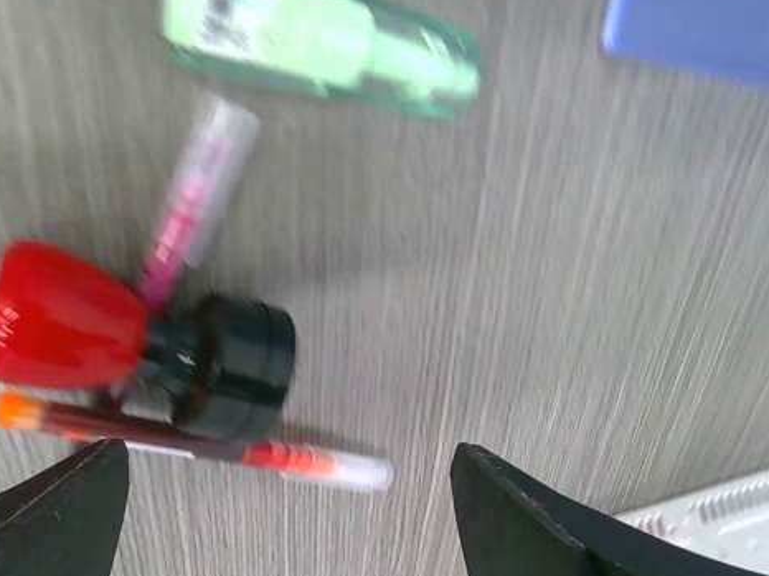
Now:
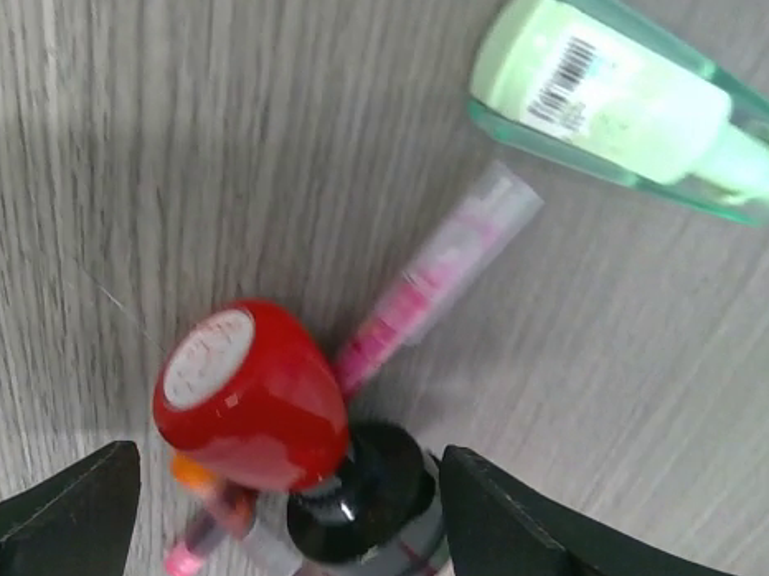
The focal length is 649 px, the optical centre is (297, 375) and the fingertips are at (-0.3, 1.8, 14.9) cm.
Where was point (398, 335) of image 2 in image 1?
[179, 254]
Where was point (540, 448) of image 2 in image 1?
[364, 357]
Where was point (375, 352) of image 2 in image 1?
[163, 271]
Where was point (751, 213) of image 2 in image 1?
[441, 105]
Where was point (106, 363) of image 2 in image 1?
out of view
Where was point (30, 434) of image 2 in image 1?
out of view
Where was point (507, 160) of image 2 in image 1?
[222, 92]
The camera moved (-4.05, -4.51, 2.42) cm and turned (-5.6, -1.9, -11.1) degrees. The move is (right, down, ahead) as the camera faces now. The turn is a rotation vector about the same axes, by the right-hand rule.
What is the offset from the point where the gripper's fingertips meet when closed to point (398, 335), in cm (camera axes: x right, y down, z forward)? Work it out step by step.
Same point in image 1: (179, 254)
Lens distortion: small
With the camera's turn undone = (179, 254) rotated by (5.6, 1.9, 11.1) degrees = (230, 169)
Disparity in x = 230 - 398 = -168 px
Pixels from centre = 230 - 297 = -67 px
Depth = (focal length * move right - pixels from centre * move ahead) / disparity = (649 * (-4.05) - (-67) * 2.42) / (-168) = (-2628.45 - (-162.14)) / (-168) = -2466.31 / (-168) = 14.7 cm
Right of the camera = (x - centre x) * depth / focal length = (398 - 297) * 14.7 / 649 = 2.3 cm
Down from the camera = (y - centre y) * depth / focal length = (335 - 375) * 14.7 / 649 = -0.9 cm
From the fingertips = (right, down, depth) - fingertips = (2.3, -0.9, 14.7) - (-0.3, 1.8, 14.9) = (2.6, -2.7, -0.2) cm
Would the fingertips close on that exact spot? no
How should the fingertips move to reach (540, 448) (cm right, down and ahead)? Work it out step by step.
Same point in image 1: (364, 357)
Lens distortion: small
With the camera's turn undone = (364, 357) rotated by (5.6, 1.9, 11.1) degrees = (395, 309)
Disparity in x = 395 - 540 = -145 px
Pixels from centre = 395 - 297 = 98 px
Depth = (focal length * move right - pixels from centre * move ahead) / disparity = (649 * (-4.05) - 98 * 2.42) / (-145) = (-2628.45 - 237.16) / (-145) = -2865.61 / (-145) = 19.8 cm
Right of the camera = (x - centre x) * depth / focal length = (540 - 297) * 19.8 / 649 = 7.4 cm
Down from the camera = (y - centre y) * depth / focal length = (448 - 375) * 19.8 / 649 = 2.2 cm
From the fingertips = (right, down, depth) - fingertips = (7.4, 2.2, 19.8) - (-0.3, 1.8, 14.9) = (7.7, 0.4, 4.9) cm
Would the fingertips close on that exact spot? no
